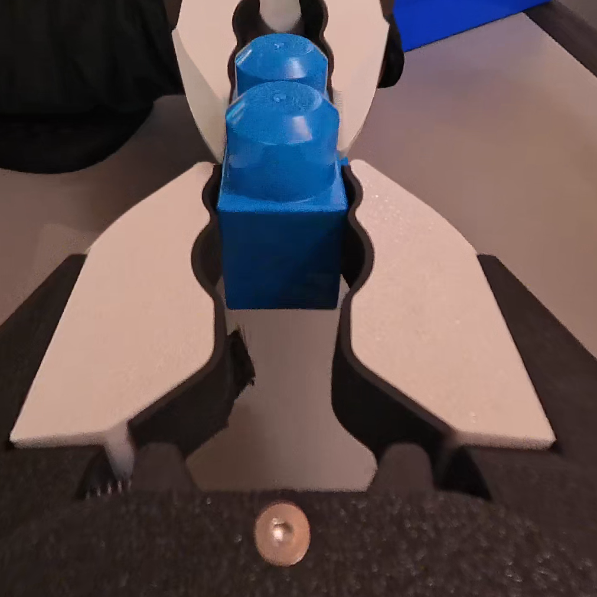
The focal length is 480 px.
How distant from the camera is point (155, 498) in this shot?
0.058 meters

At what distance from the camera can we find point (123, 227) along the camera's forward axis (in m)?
0.098

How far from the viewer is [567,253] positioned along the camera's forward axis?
271 mm

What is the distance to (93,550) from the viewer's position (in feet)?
0.177

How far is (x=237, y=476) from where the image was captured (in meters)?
0.210

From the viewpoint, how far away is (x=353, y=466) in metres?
0.211

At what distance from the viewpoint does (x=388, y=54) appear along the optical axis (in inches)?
7.11

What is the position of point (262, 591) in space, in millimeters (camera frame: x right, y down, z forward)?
(-4, 27, 52)

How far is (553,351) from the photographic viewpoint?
7.9cm

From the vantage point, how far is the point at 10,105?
12.46 inches
